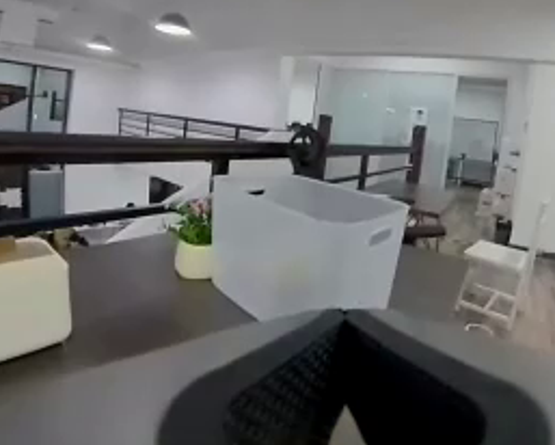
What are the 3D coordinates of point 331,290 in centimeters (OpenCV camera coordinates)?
(8.0, 10.4, 49.3)

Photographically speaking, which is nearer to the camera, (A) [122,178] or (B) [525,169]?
(B) [525,169]

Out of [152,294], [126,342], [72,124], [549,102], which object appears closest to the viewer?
[126,342]

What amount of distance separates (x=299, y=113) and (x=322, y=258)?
5.438 meters

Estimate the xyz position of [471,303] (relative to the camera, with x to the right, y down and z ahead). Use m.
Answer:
(1.294, 0.606, 2.005)

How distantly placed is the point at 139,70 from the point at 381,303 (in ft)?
23.740

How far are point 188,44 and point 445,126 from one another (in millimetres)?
4851

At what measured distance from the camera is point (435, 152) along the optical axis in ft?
16.691

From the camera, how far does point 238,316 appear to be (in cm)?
63.0

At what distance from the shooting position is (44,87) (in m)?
5.325

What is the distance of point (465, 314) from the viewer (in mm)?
1910

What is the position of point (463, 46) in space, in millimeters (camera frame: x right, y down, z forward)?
(2075, -1940, 2911)

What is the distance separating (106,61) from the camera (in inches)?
229.21

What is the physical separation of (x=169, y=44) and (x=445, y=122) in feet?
17.456

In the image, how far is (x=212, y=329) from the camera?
1.914 feet

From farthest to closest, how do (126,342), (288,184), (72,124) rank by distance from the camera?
(72,124)
(288,184)
(126,342)

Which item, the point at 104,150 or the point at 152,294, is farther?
the point at 104,150

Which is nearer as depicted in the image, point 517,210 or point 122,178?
point 517,210

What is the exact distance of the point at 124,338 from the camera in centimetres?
52.6

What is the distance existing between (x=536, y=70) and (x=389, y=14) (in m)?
1.915

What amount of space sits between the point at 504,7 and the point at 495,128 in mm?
2705

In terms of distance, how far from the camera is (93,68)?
5.699 meters

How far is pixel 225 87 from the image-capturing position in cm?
538.1
